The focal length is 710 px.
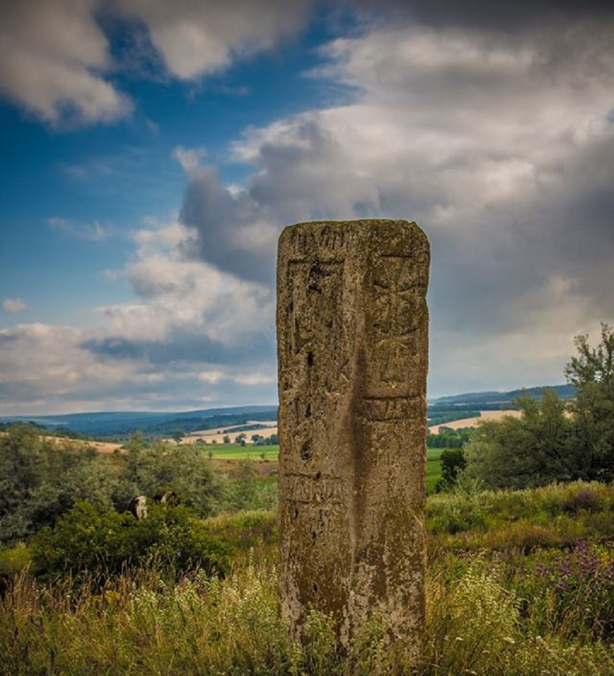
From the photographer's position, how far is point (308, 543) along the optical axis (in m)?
6.29

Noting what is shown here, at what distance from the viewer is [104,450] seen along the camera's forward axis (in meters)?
45.2

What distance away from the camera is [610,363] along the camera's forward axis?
36.8 metres

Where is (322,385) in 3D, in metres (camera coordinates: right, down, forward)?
(0.14, 0.42, 6.22)

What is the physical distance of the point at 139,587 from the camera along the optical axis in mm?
11016

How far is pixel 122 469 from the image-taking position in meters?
36.5

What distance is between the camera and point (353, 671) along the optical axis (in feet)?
19.7

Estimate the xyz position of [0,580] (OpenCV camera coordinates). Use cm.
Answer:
(-470, 372, 1091)

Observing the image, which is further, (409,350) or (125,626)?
(125,626)

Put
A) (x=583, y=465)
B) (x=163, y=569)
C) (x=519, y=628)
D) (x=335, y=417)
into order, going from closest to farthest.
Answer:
(x=335, y=417) → (x=519, y=628) → (x=163, y=569) → (x=583, y=465)

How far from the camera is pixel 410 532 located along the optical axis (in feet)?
20.4

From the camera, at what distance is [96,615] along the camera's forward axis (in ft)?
30.0

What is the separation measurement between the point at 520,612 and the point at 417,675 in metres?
3.86

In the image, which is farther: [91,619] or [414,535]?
[91,619]

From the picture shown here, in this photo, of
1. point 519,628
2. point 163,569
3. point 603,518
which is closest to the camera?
point 519,628

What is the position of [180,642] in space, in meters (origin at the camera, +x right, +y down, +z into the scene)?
(-1.25, 3.01, 7.02)

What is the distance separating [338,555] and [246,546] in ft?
35.6

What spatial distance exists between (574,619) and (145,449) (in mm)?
33252

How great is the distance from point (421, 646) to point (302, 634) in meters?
1.07

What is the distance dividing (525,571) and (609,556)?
2233mm

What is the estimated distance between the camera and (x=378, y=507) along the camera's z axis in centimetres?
613

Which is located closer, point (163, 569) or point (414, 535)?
point (414, 535)

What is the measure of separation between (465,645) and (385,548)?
124 cm
